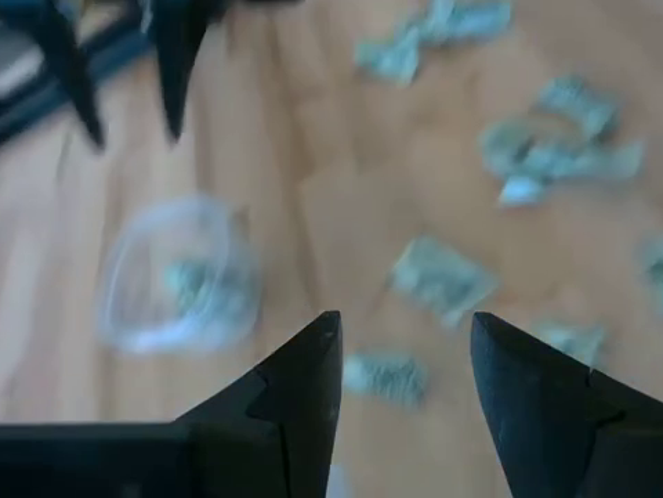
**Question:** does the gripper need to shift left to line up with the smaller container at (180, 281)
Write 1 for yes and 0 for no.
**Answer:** 1

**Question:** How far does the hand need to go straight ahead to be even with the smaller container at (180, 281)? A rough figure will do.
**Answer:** 16 cm in the pointing direction.

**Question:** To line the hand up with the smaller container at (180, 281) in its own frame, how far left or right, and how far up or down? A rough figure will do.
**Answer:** Move 13 cm left and 6 cm down.

